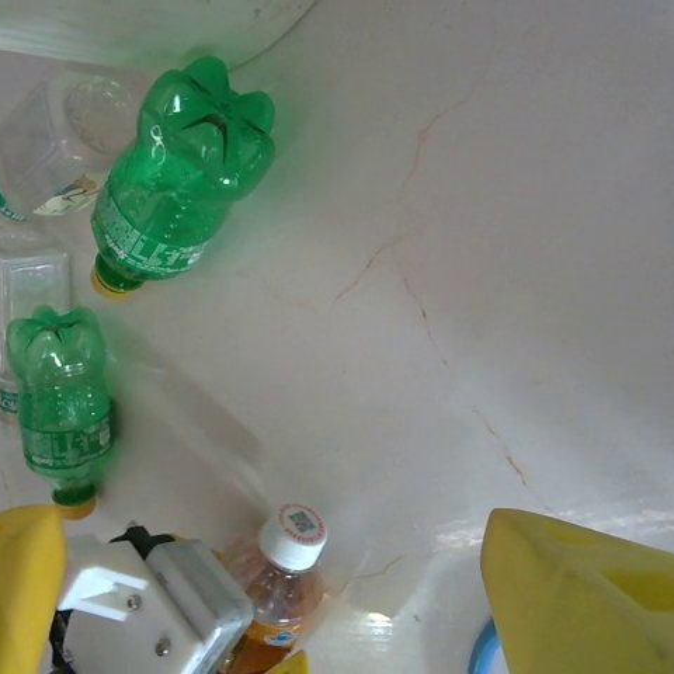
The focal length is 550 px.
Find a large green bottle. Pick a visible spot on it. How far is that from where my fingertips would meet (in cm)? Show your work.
Where the fingertips would meet: pixel (274, 534), depth ≈ 9.4 cm
Large green bottle: pixel (179, 174), depth ≈ 23.9 cm
Forward = object depth − fingertip depth = 23.9 − 9.4 = 14.5 cm
Right of the fingertips ≈ -4.0 cm
Down from the fingertips ≈ -10.4 cm
Distance = √(forward² + right² + down²) = √(14.5² + (-4.0)² + (-10.4)²) = 18.3 cm
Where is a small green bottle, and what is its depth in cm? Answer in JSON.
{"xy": [62, 400], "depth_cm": 35.2}
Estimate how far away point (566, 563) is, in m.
0.07
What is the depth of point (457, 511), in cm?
25.1
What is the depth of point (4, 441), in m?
0.52
